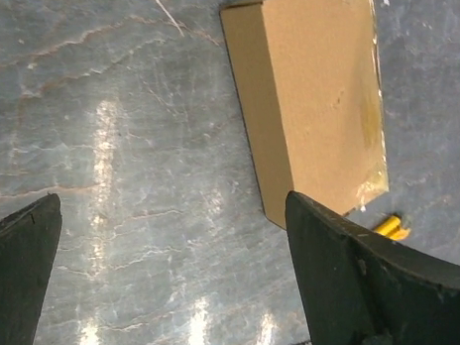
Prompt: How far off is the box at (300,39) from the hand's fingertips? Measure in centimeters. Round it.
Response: The separation between the fingertips and the box at (300,39) measures 16 cm.

